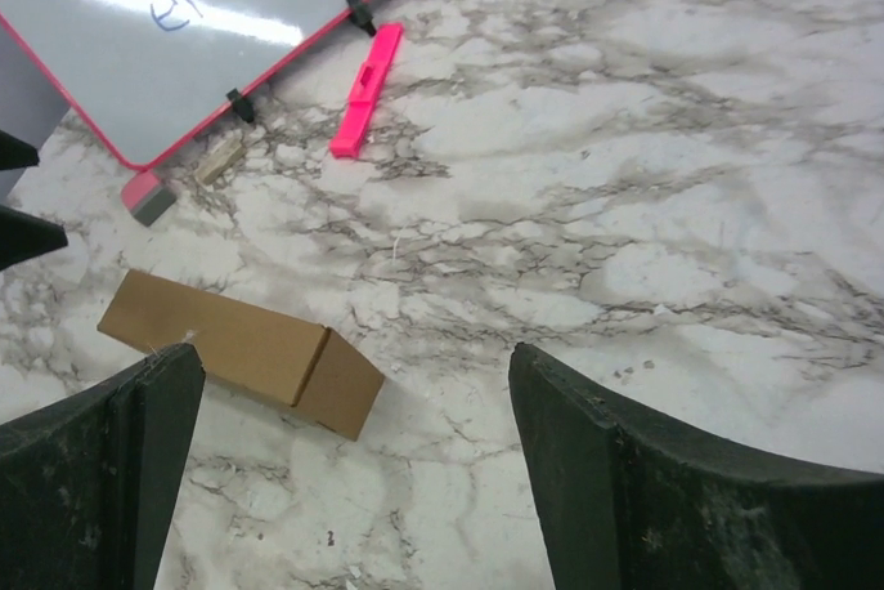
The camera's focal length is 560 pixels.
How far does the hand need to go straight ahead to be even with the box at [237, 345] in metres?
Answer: Looks like 0.110 m.
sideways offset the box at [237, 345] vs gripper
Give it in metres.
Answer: 0.078 m to the left, roughly.
